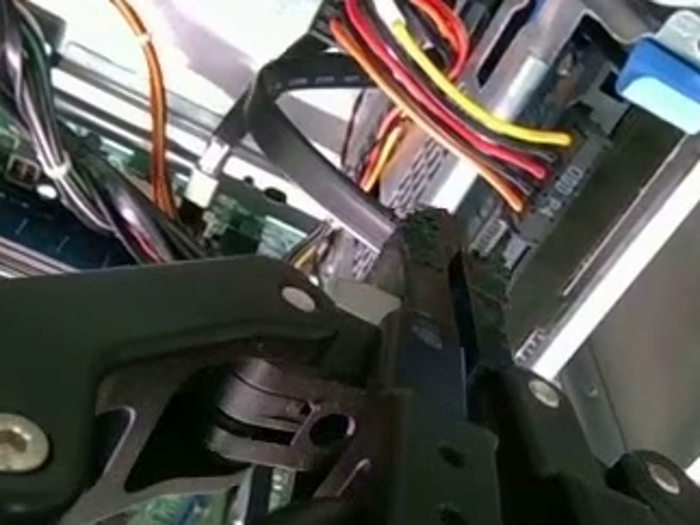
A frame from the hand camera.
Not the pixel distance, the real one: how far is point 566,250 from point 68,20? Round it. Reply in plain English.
The distance separating point 566,250 and point 68,20 is roughly 21 centimetres.
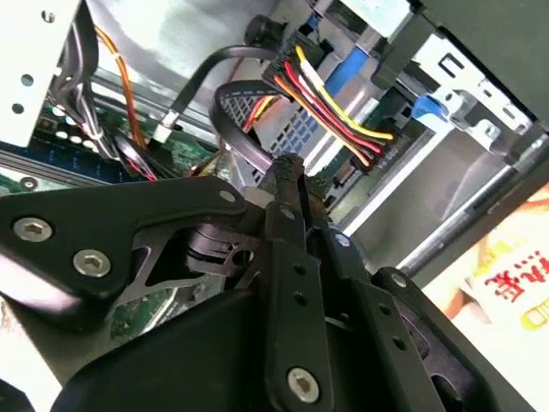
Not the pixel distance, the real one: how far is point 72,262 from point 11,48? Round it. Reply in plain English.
The distance separating point 72,262 and point 11,48 is roughly 8 centimetres.
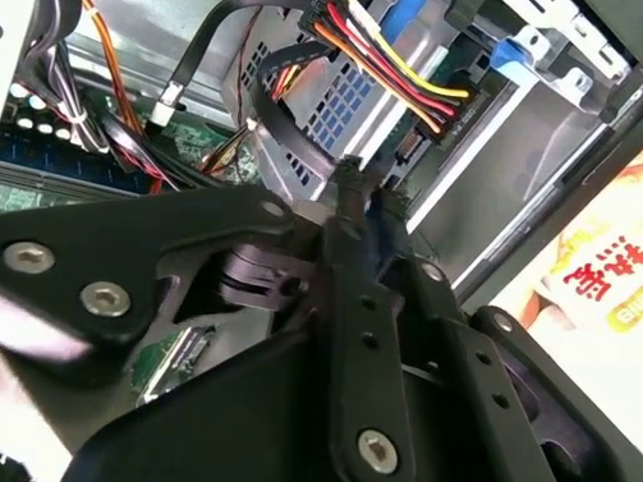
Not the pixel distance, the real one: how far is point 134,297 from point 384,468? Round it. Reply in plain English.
The distance separating point 134,297 and point 384,468 is roughly 4 centimetres.
